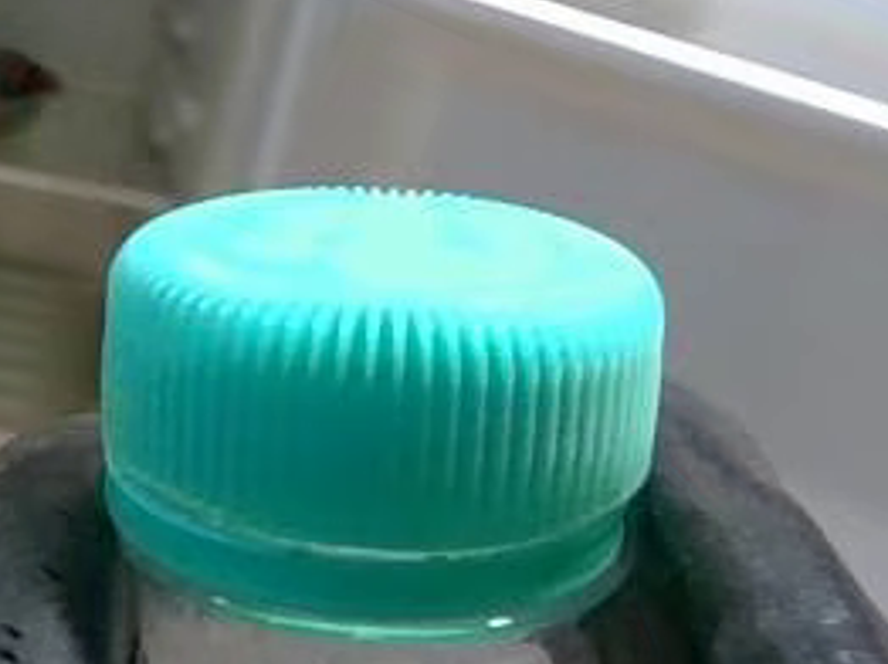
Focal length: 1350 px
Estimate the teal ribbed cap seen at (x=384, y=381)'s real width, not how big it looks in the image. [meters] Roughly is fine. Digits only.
0.03

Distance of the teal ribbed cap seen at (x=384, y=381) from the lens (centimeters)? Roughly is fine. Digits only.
7

